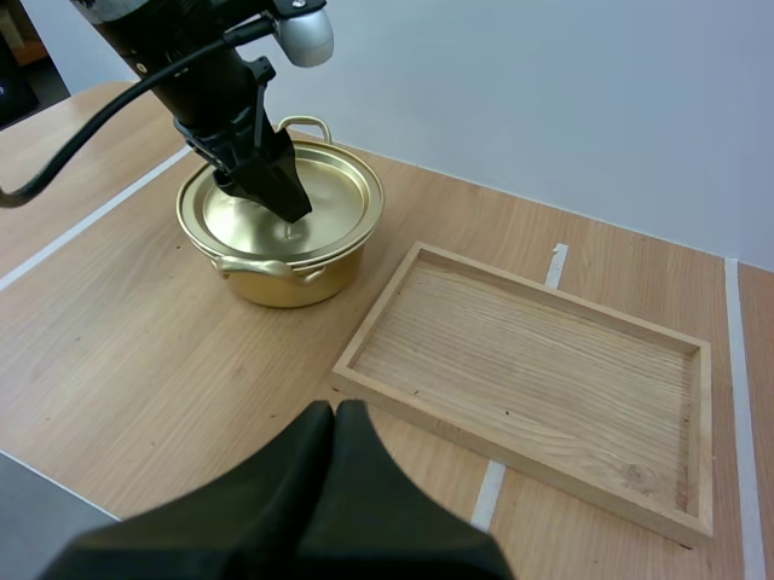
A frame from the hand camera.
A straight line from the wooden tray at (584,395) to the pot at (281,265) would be 25 cm long.
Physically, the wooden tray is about 26 cm in length.
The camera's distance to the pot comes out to 32 cm.
